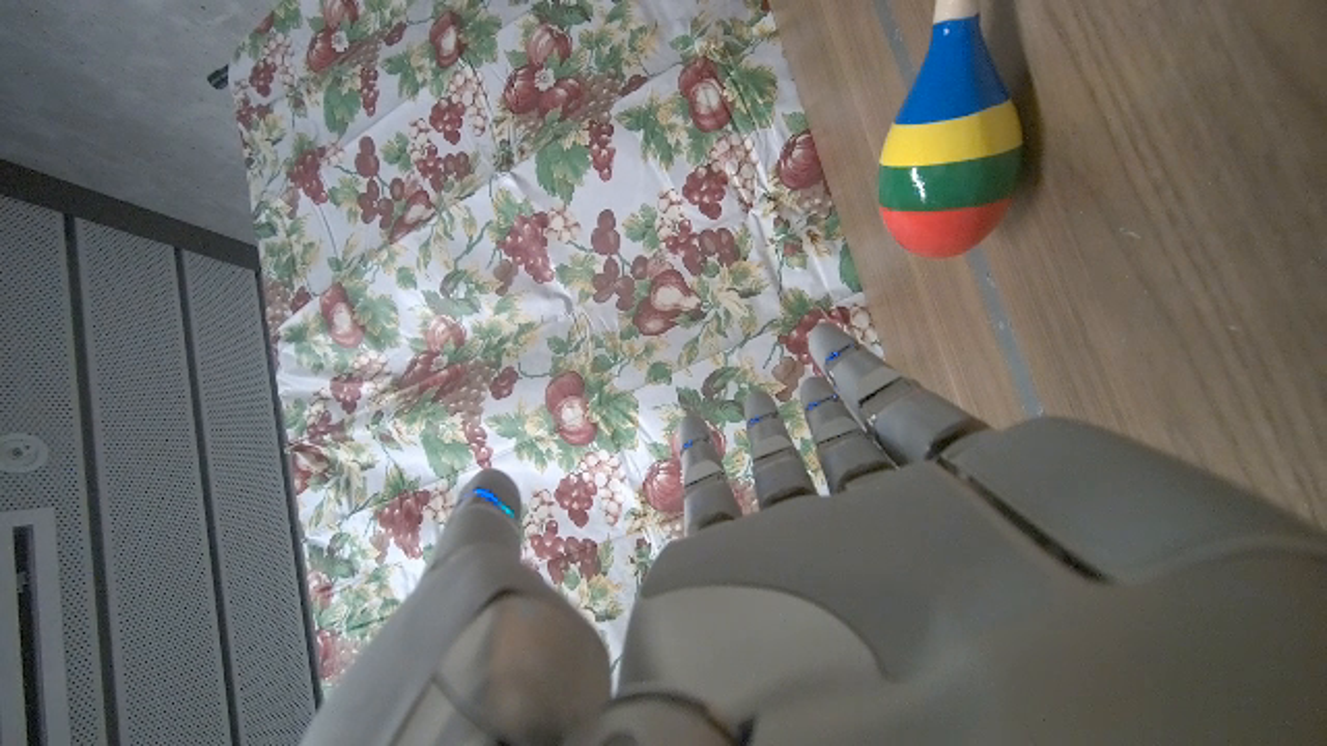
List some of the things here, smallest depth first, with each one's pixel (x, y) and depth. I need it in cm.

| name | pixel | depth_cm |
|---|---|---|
| colorful striped maraca | [950, 158] | 18.8 |
| floral fruit tablecloth | [523, 239] | 65.0 |

